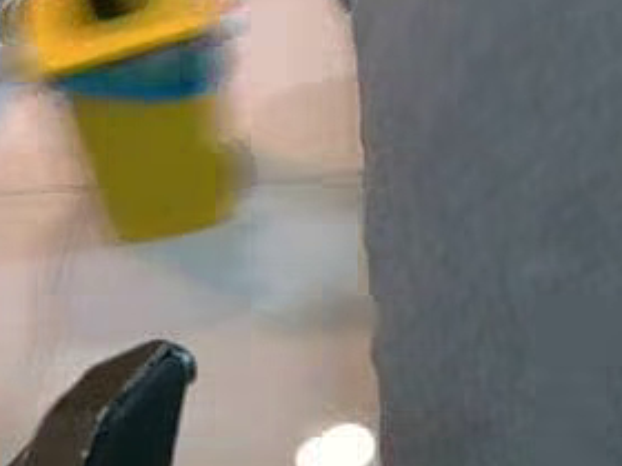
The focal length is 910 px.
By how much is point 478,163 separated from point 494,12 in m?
0.05

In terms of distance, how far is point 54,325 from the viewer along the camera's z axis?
965 millimetres

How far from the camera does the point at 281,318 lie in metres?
0.94

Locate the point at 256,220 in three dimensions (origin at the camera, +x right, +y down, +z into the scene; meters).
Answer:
(-0.059, -0.014, 1.042)

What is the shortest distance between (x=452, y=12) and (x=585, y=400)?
0.14 meters

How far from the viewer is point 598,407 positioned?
130mm

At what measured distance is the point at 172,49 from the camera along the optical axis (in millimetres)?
898

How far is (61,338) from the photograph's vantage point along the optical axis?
95.3cm

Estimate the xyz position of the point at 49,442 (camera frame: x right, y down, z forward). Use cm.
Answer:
(-2.4, 1.9, 8.5)

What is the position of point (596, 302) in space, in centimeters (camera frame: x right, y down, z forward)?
(4.7, 1.2, 14.7)

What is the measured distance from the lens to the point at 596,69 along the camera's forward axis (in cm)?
18.7

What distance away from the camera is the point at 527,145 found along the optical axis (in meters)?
0.19

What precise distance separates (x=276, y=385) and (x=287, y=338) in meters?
0.05

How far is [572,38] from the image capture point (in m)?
0.20

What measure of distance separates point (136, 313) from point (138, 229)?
0.10m

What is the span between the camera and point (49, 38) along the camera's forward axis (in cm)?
91.2

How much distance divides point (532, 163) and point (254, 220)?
865mm
